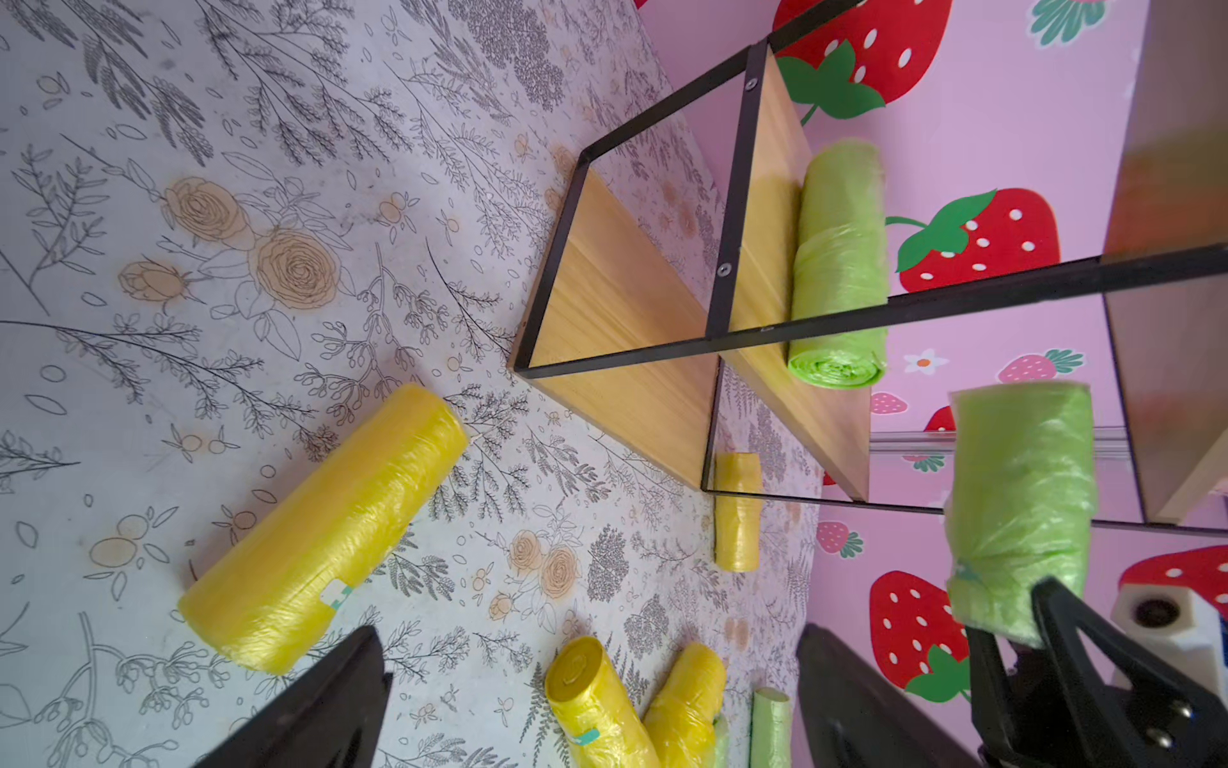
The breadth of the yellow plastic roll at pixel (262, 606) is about 50 mm.
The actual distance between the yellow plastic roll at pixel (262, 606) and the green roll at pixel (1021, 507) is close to 362 mm.
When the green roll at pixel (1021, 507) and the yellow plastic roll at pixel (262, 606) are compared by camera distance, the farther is the green roll.
